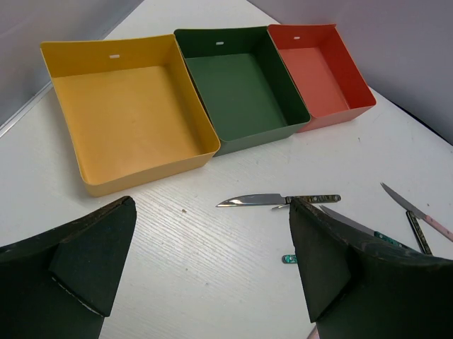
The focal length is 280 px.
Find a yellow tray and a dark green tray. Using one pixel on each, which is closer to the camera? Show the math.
Yellow tray: at (139, 125), depth ≈ 41.9 cm
Dark green tray: at (250, 98), depth ≈ 51.3 cm
Compare the depths: 41.9 < 51.3
Answer: yellow tray
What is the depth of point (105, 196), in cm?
36.8
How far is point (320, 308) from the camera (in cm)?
10.2
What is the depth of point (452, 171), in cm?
65.6
